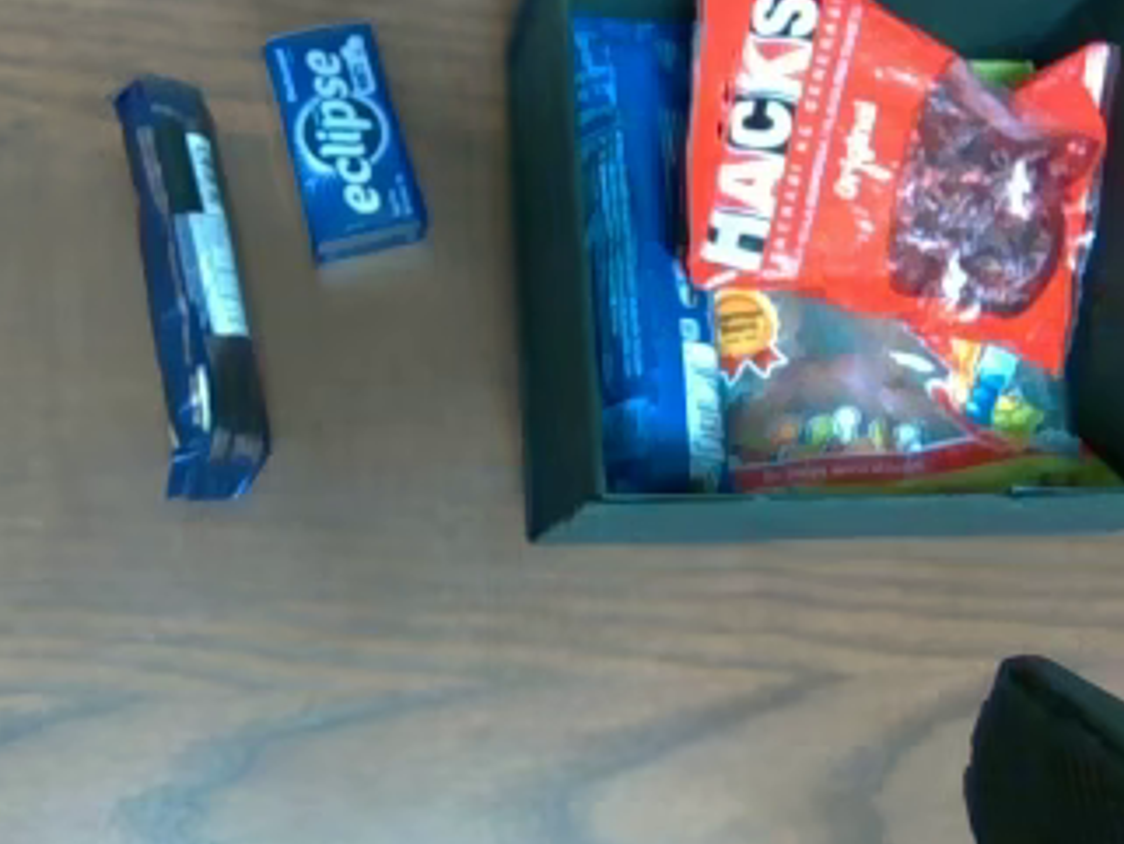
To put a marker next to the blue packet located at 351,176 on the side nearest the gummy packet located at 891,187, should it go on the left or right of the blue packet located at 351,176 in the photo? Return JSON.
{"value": "right"}
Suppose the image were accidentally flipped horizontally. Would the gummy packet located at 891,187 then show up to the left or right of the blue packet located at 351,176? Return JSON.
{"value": "left"}
